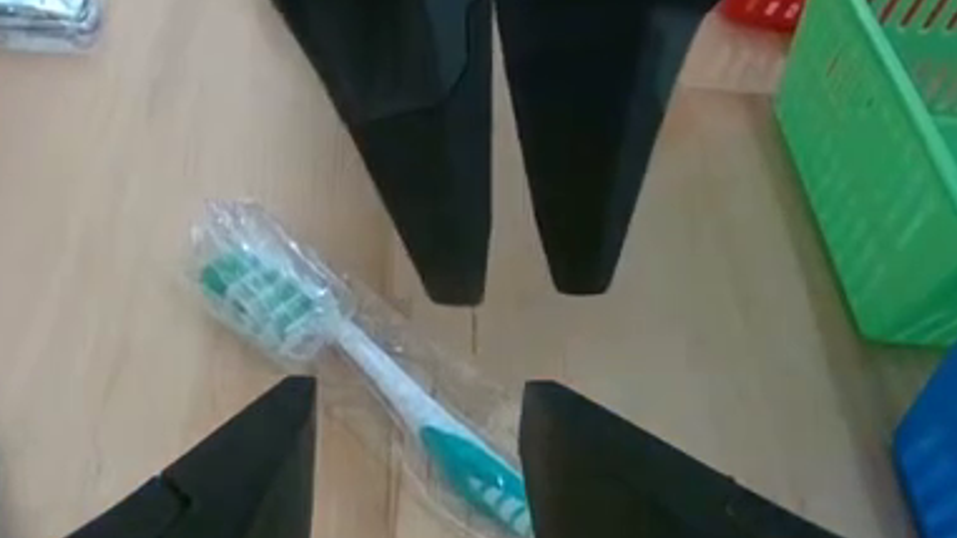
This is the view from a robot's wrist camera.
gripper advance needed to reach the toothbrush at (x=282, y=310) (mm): 80
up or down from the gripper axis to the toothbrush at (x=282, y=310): down
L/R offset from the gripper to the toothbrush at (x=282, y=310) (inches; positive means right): -1.1
